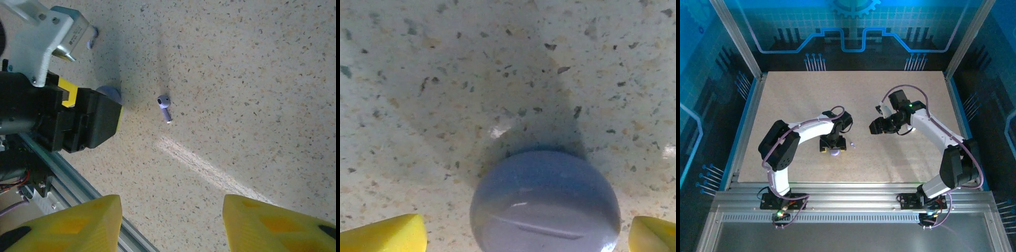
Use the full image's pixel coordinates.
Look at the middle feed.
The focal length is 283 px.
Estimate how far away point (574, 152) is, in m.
0.094
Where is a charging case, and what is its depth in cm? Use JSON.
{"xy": [544, 213], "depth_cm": 8.2}
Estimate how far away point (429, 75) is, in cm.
8.6
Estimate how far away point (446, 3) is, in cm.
7.5
